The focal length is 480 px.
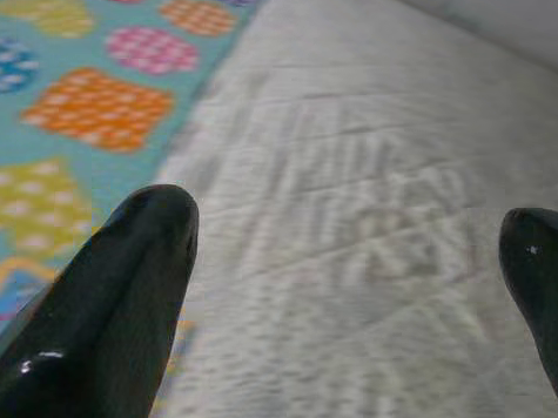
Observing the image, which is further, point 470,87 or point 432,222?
point 470,87

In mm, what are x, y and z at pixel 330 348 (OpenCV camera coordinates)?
(51, 138, 474)

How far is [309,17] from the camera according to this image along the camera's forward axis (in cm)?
100.5

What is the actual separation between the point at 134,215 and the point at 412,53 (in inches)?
42.62

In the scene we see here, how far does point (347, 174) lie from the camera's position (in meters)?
0.672

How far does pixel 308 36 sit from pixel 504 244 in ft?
2.978

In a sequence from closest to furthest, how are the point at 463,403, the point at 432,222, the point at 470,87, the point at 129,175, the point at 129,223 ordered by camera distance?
the point at 129,223 < the point at 463,403 < the point at 129,175 < the point at 432,222 < the point at 470,87

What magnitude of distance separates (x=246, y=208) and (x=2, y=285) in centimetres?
25.0

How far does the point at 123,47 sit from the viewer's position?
712 mm

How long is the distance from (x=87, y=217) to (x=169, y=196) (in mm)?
433

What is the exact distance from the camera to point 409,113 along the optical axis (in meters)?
0.856

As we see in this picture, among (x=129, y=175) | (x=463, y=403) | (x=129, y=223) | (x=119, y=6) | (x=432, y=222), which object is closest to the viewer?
(x=129, y=223)

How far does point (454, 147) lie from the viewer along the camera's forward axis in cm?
81.9

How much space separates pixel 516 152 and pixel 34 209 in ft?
2.652

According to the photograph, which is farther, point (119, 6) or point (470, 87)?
point (470, 87)

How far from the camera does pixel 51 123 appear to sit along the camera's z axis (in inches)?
22.24

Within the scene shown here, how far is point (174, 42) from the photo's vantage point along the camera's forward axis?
0.762m

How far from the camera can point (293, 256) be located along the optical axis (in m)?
0.540

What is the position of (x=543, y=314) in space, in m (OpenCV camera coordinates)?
(0.047, 0.019, 0.082)

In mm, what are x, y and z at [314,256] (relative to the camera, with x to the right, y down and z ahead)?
(41, 55, 549)

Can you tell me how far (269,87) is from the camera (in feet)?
2.515

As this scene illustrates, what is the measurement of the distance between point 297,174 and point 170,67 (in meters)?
0.258

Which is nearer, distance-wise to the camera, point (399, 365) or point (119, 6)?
point (399, 365)
